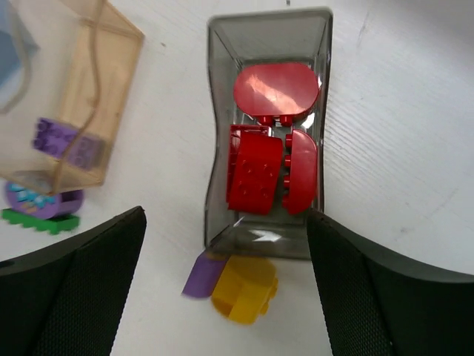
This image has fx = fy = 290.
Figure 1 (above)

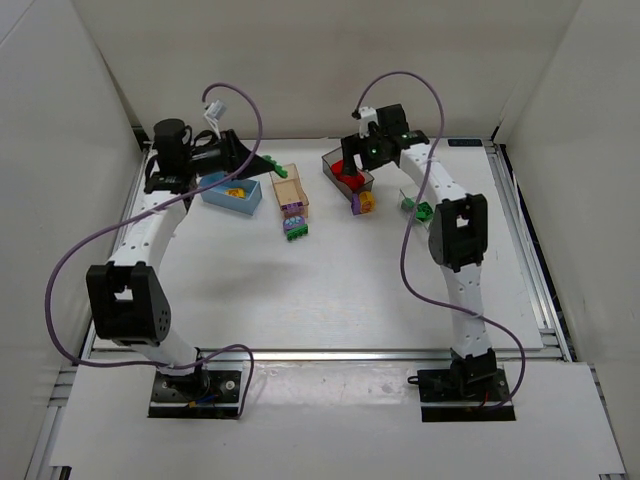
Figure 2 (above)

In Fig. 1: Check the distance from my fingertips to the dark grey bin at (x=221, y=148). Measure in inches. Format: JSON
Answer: {"estimate_in": 3.4}
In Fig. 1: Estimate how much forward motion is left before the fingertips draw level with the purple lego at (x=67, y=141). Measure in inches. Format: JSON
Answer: {"estimate_in": 4.5}
